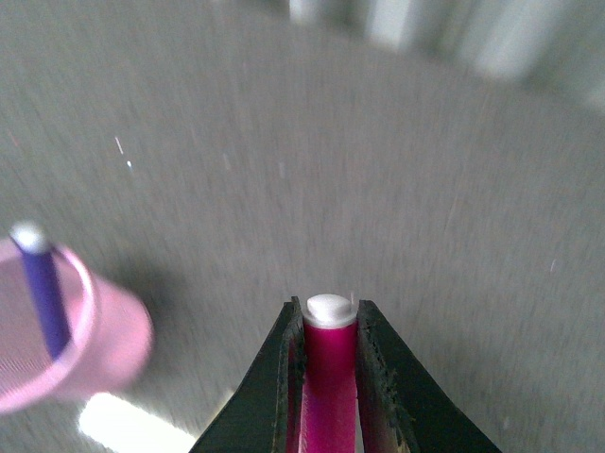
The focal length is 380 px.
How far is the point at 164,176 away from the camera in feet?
1.235

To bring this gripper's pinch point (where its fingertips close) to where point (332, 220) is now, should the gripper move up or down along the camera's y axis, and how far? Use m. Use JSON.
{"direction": "up", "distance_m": 0.032}

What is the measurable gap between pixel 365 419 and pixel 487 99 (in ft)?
1.412

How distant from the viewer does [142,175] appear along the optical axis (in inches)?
14.84

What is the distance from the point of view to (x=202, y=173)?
0.378 m

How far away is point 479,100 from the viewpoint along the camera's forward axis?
16.51 inches

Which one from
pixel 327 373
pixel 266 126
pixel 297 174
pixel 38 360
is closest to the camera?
pixel 327 373

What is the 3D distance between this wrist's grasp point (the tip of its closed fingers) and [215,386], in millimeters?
222

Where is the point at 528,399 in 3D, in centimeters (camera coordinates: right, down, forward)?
(17.1, 12.8, 28.1)

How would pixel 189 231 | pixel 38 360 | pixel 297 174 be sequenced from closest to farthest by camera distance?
pixel 38 360, pixel 189 231, pixel 297 174

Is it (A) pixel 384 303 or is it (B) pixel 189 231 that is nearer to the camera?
(A) pixel 384 303

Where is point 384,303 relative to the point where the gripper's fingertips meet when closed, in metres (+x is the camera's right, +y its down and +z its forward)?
(0.061, 0.039, 0.216)

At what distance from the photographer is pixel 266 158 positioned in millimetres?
386

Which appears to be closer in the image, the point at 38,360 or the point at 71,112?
the point at 38,360

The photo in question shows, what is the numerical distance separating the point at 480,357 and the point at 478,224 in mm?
122

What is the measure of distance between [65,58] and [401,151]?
420mm

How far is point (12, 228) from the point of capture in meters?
0.349

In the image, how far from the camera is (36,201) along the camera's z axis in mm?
364

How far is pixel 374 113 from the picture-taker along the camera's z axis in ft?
1.358

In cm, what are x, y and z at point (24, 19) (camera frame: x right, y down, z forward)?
(-36.6, -27.8, 49.1)

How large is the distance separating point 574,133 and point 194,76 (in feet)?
1.410

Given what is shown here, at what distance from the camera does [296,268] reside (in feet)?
1.085

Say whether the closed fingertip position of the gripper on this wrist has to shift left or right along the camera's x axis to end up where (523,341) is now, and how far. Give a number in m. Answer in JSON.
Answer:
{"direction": "right", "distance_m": 0.170}

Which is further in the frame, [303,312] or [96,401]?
[96,401]

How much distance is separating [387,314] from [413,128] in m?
0.209

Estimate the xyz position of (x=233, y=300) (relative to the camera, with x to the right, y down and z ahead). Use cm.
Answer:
(-5.9, 5.9, 31.8)

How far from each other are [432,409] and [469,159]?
37.0 centimetres
